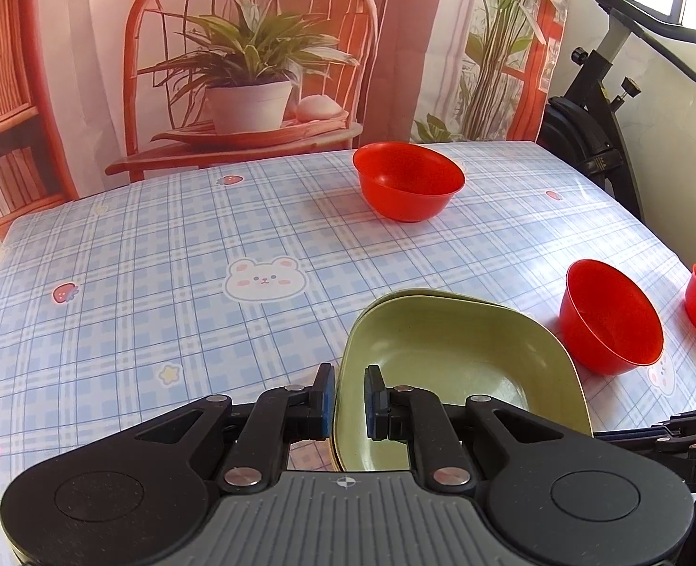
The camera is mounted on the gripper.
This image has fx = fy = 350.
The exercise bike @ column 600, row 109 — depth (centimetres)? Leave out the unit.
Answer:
66.4
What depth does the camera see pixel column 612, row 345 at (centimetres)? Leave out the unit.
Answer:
26.5
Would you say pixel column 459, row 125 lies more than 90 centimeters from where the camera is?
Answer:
no
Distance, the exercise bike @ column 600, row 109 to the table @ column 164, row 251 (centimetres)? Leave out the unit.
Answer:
99.7
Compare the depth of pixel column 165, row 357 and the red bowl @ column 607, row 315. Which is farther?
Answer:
red bowl @ column 607, row 315
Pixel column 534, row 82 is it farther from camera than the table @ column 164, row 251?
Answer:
yes
